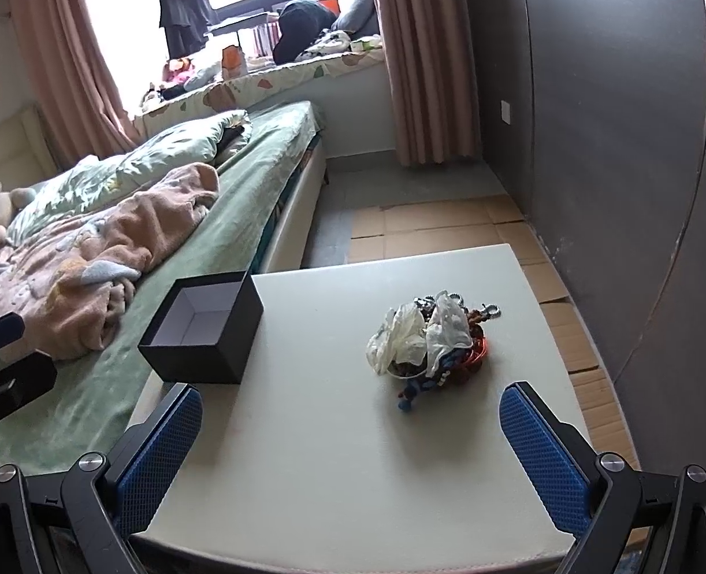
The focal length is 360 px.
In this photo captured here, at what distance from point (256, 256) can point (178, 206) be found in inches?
8.81

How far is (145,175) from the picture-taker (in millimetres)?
861

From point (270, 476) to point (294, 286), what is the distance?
24.5 cm

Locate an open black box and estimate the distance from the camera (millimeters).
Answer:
(201, 329), 408 millimeters

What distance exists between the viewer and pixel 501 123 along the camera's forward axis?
4.240ft

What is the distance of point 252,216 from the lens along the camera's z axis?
749 mm

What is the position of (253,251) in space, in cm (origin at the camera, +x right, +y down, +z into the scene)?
(-20.8, -7.4, 72.7)

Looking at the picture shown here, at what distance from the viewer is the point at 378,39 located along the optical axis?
1.429 metres

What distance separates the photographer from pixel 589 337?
30.56 inches

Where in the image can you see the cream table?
(344, 441)

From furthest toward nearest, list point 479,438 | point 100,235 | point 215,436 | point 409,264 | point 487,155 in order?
1. point 487,155
2. point 100,235
3. point 409,264
4. point 215,436
5. point 479,438

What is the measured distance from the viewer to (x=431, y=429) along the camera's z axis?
10.43 inches

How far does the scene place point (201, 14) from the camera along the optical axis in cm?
168.3

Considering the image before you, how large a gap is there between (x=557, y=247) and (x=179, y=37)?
234.6 cm

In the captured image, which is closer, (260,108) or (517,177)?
(517,177)

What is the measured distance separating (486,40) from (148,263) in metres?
1.499

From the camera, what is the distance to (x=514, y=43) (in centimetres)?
92.1

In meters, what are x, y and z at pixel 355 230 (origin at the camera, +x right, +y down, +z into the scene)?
(0.008, -0.220, 1.392)

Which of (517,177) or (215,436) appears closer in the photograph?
(215,436)
